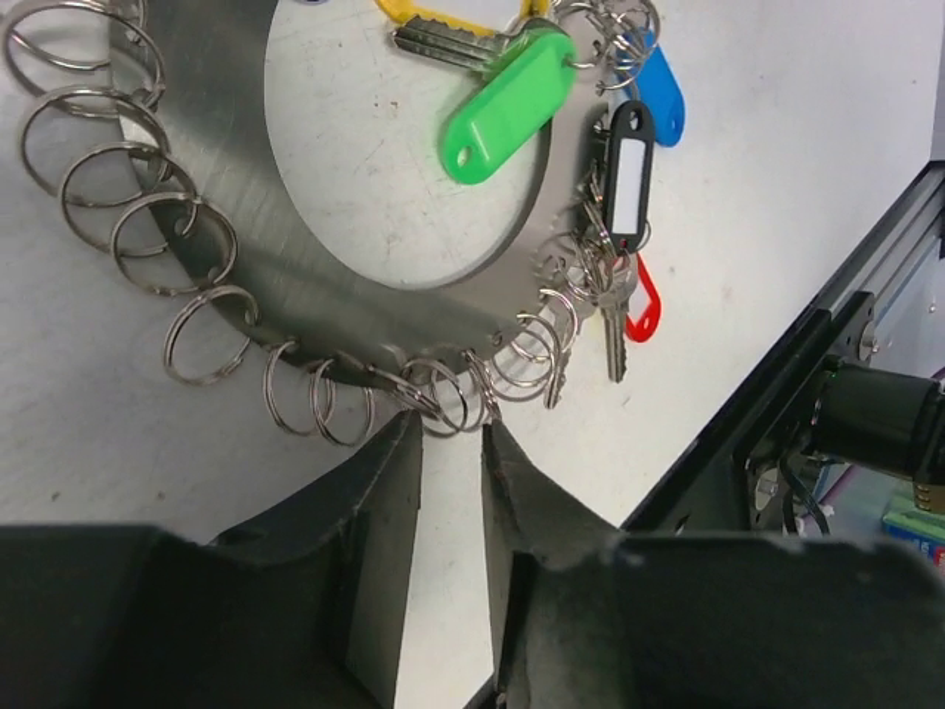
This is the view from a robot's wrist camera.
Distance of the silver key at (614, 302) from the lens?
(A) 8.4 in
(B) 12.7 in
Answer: A
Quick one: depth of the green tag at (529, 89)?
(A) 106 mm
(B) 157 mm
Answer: B
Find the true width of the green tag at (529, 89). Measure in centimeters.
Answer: 1.9 cm
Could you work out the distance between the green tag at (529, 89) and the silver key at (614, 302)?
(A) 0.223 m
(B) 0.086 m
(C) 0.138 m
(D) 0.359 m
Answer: B
